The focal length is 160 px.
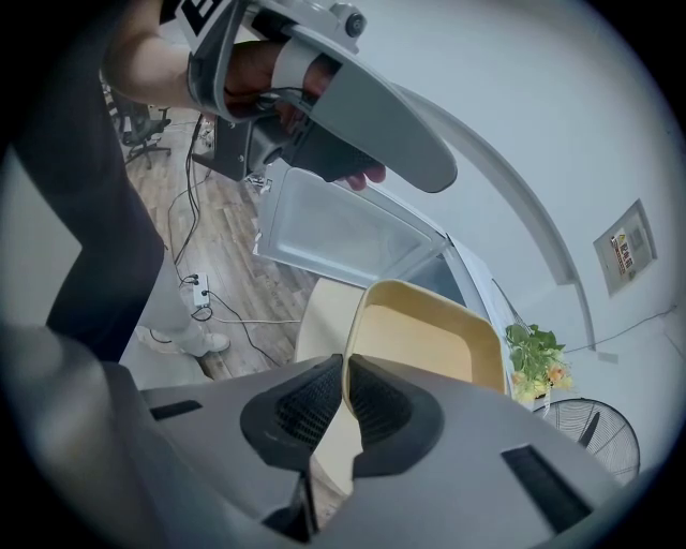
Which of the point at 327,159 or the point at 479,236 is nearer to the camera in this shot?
the point at 327,159

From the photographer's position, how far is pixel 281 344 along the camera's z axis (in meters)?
0.93

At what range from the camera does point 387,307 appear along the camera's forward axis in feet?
0.52

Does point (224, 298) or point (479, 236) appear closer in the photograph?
point (224, 298)

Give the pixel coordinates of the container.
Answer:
(429, 344)

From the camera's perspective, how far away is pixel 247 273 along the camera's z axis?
41.58 inches

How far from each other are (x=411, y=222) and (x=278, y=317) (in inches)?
39.72

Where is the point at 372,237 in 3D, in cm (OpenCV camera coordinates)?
(5.4, -7.3, 32.0)

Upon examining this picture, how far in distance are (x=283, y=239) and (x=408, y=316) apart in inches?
10.87

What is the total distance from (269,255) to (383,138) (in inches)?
13.23

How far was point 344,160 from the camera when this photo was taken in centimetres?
10.1

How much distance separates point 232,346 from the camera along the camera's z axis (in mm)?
789

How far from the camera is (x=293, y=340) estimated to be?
3.236 ft

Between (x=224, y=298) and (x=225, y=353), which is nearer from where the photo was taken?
(x=225, y=353)

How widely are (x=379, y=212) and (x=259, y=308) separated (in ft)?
3.32

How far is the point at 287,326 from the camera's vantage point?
1.02 m

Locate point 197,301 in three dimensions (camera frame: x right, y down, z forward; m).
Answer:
(-0.902, 0.173, 0.776)

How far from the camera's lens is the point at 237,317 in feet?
2.91
